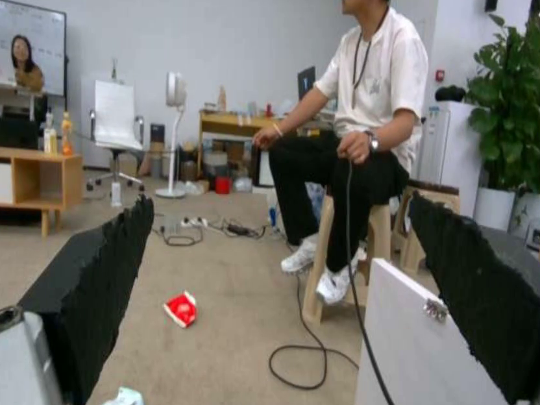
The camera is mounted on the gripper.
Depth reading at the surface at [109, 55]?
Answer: 4.70 m
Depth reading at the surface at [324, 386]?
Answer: 1.05 m
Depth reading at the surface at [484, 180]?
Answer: 3.50 m
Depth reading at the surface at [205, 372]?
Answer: 1.04 m
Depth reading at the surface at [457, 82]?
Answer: 3.83 m
